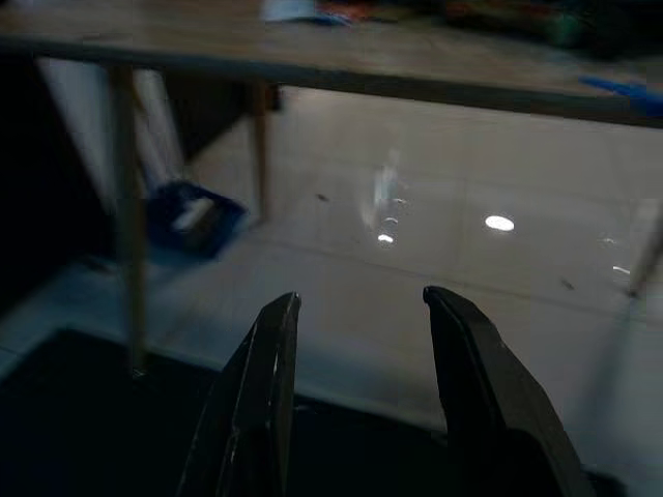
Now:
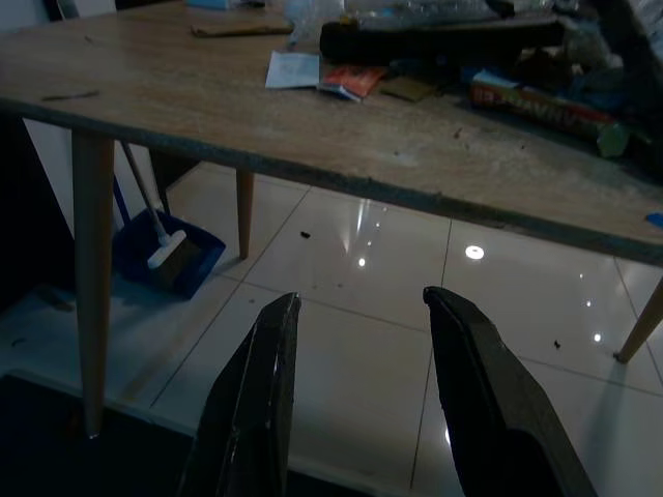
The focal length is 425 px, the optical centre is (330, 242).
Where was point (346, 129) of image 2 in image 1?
[333, 43]
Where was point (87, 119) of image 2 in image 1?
[118, 50]
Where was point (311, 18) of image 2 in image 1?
out of view
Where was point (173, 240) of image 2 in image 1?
[197, 206]
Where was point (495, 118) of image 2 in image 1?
[468, 29]
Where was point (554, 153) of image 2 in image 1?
[514, 48]
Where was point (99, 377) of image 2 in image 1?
[140, 317]
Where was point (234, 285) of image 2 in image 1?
[257, 246]
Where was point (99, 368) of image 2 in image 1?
[140, 308]
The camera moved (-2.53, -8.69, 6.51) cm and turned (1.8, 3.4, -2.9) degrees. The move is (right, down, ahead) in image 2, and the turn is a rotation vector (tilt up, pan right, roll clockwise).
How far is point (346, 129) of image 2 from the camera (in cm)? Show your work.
In image 1: (333, 43)
Lens distortion: small
Without the rotation = (333, 43) rotated by (-1.8, -3.4, 2.9) degrees = (318, 59)
Disparity in y = 59 − 129 = -70 px
Pixels from centre = 59 − 242 = -183 px
Depth = (focal length × move down − pixels from centre × move ahead) ÷ disparity = (425 × (-8.69) − (-183) × 6.51) ÷ (-70) = (-3693.25 − (-1191.33)) ÷ (-70) = -2501.92 ÷ (-70) = 35.7 cm
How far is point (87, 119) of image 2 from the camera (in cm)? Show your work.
In image 1: (118, 50)
Lens distortion: small
Without the rotation = (118, 50) rotated by (-1.8, -3.4, 2.9) degrees = (99, 49)
Disparity in y = 49 − 119 = -70 px
Pixels from centre = 49 − 242 = -193 px
Depth = (focal length × move down − pixels from centre × move ahead) ÷ disparity = (425 × (-8.69) − (-193) × 6.51) ÷ (-70) = (-3693.25 − (-1256.43)) ÷ (-70) = -2436.82 ÷ (-70) = 34.8 cm
